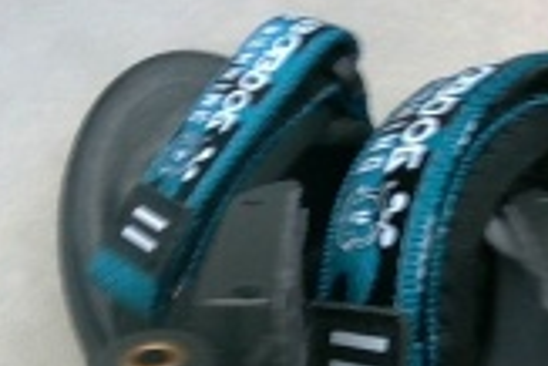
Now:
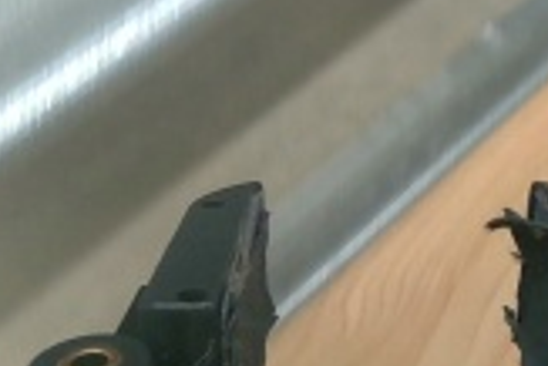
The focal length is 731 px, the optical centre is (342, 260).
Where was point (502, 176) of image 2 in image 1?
out of view
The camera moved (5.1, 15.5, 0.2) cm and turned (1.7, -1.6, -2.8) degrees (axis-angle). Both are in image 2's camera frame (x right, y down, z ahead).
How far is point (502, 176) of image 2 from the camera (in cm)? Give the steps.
Same point in image 1: out of view, so can't triangulate
Depth by eye ≈ 33.2 cm
